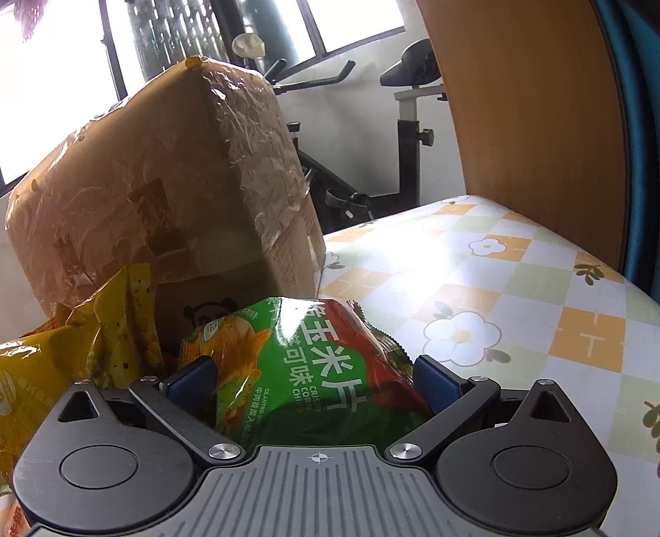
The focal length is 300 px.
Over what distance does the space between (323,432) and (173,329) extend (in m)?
0.17

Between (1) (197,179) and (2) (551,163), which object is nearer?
(1) (197,179)

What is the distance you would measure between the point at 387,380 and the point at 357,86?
130.4cm

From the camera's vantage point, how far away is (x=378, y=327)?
0.24m

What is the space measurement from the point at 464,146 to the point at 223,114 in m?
0.46

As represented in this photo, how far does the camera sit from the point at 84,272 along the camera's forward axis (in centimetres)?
20.6

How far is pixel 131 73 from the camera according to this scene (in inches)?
43.64

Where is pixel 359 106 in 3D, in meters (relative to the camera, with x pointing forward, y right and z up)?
(1.116, 0.177, 0.770)

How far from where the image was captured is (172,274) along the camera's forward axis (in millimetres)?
199

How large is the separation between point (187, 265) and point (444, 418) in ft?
0.59

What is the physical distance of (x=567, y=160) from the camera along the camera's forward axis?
33.2 cm

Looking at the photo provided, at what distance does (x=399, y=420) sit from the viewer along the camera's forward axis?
10.2 cm

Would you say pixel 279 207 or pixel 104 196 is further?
pixel 279 207

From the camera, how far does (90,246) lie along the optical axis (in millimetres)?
194

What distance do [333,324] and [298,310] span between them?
0.055 ft

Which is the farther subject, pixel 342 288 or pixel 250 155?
pixel 342 288

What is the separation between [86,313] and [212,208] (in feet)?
0.32

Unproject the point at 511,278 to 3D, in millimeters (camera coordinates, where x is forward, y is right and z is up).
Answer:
(232, 171, 11)

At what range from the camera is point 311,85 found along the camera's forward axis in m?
1.12

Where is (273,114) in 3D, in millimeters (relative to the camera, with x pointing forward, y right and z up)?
(266, -42, 173)

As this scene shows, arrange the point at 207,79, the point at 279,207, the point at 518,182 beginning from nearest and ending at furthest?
the point at 207,79
the point at 279,207
the point at 518,182

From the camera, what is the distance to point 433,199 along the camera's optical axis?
1.10 meters

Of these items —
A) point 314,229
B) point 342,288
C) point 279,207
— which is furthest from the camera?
point 314,229
